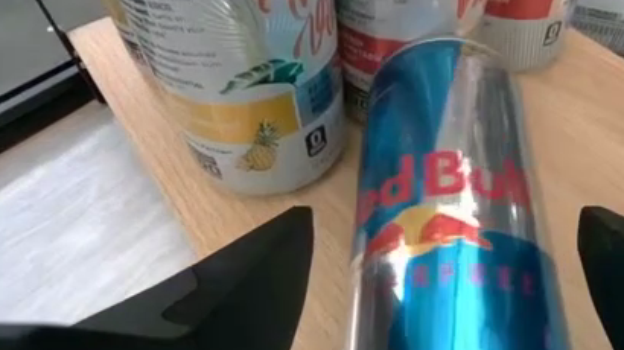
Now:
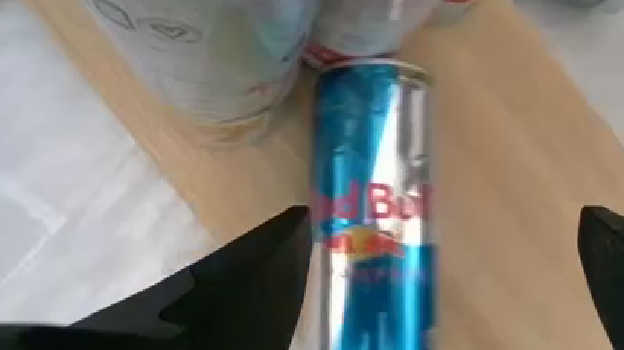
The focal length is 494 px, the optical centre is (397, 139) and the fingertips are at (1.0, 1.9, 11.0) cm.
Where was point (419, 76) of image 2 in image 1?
[485, 48]
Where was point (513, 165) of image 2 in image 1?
out of view
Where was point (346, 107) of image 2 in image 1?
[393, 86]
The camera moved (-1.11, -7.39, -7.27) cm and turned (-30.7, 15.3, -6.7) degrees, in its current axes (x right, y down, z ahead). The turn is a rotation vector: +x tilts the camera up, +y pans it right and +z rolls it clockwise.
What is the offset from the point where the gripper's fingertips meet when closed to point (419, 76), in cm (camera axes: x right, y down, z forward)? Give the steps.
Match in image 1: (485, 48)
Lens distortion: small
Without the rotation = (485, 48) rotated by (30.7, -15.3, 6.7) degrees = (387, -281)
Disparity in y = -281 - 76 = -357 px
Pixels from centre = -281 - 139 = -420 px
Depth = (focal length * move down - pixels from centre * move ahead) / disparity = (494 * (-7.39) - (-420) * (-7.27)) / (-357) = (-3650.66 - 3053.4) / (-357) = -6704.06 / (-357) = 18.8 cm
Right of the camera = (x - centre x) * depth / focal length = (419 - 397) * 18.8 / 494 = 0.8 cm
Down from the camera = (y - centre y) * depth / focal length = (76 - 139) * 18.8 / 494 = -2.4 cm
Offset = (right, down, depth) - fingertips = (0.8, -2.4, 18.8) - (1.0, 1.9, 11.0) = (-0.2, -4.3, 7.8) cm
Is that point where the fingertips would close? no
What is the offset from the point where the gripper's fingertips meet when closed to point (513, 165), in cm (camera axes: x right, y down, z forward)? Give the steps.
Match in image 1: out of view, so can't triangulate
Depth ~ 24.8 cm
Right of the camera = (x - centre x) * depth / focal length = (513 - 397) * 24.8 / 494 = 5.8 cm
Down from the camera = (y - centre y) * depth / focal length = (165 - 139) * 24.8 / 494 = 1.3 cm
Offset = (right, down, depth) - fingertips = (5.8, 1.3, 24.8) - (1.0, 1.9, 11.0) = (4.8, -0.6, 13.8) cm
Is that point where the fingertips would close? no
